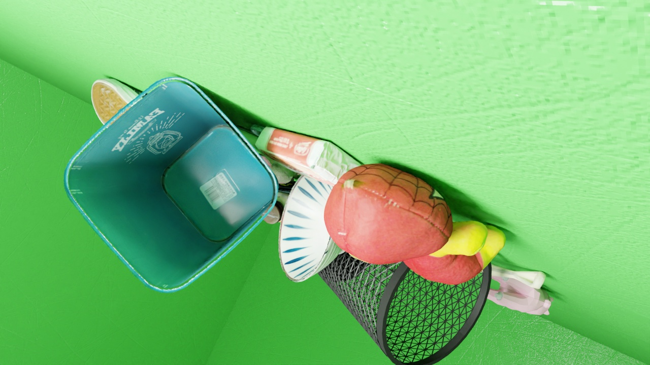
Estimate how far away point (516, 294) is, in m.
0.879
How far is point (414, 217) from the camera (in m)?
0.442
